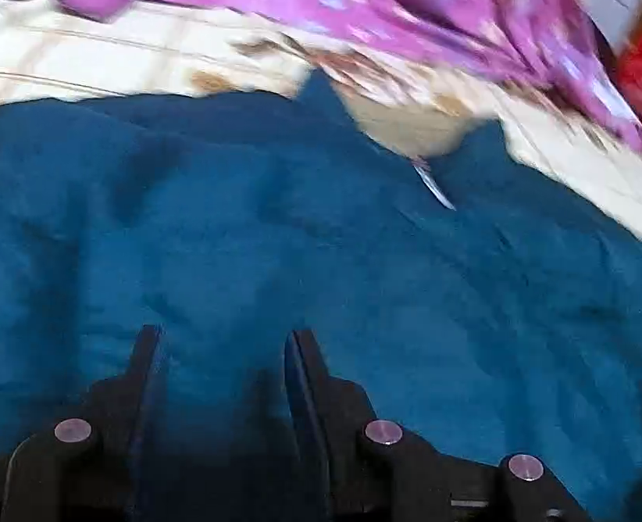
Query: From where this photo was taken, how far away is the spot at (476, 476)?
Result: 77 millimeters or so.
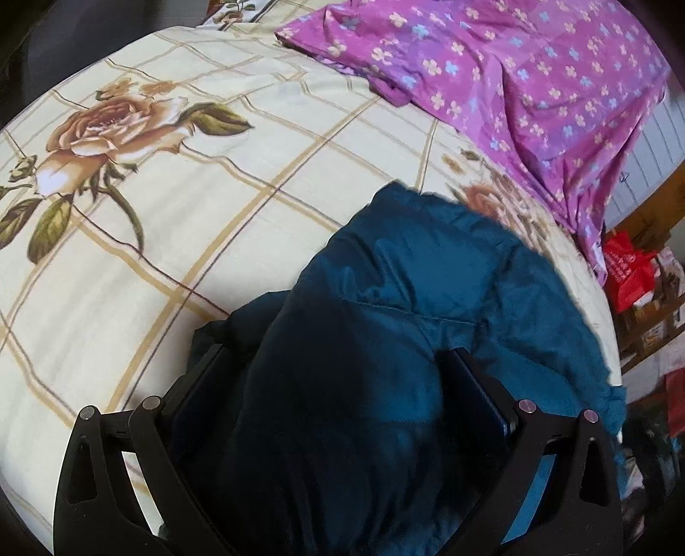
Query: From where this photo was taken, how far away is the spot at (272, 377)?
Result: 84 millimeters or so.
